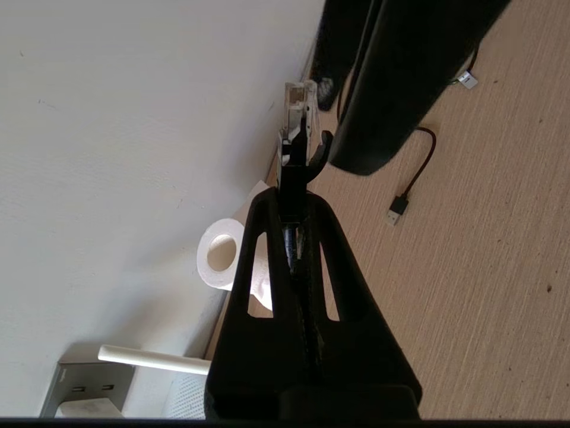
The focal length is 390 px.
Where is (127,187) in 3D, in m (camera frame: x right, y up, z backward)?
(-0.169, 0.028, -0.402)

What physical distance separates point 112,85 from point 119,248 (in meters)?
0.169

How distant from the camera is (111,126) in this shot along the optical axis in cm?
38.2

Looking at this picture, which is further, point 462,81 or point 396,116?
point 462,81

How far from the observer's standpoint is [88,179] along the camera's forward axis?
371mm

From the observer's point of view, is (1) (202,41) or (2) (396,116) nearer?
(2) (396,116)

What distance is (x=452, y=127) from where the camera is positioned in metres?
0.424

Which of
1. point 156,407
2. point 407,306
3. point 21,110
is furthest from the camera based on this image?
point 156,407

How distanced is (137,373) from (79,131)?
11.30 inches

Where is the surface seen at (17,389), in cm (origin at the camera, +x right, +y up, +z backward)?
(-26.1, -17.1, -35.3)

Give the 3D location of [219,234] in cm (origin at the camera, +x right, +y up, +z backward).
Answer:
(-7.5, -2.4, -43.8)

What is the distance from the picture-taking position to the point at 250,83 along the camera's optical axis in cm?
50.0

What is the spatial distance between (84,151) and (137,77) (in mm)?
96

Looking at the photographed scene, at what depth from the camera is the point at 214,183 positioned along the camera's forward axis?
484mm

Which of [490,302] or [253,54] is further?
[253,54]

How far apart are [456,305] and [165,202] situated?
320 millimetres

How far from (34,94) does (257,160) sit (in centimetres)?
27.9

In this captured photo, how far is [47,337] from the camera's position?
14.36 inches

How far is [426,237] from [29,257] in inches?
15.29

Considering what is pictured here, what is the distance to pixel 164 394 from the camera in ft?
1.584

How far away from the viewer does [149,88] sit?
40.4 cm

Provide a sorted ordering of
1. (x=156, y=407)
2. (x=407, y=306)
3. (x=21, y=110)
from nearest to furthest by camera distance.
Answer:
(x=21, y=110)
(x=407, y=306)
(x=156, y=407)

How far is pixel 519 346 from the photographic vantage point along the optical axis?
0.329 metres
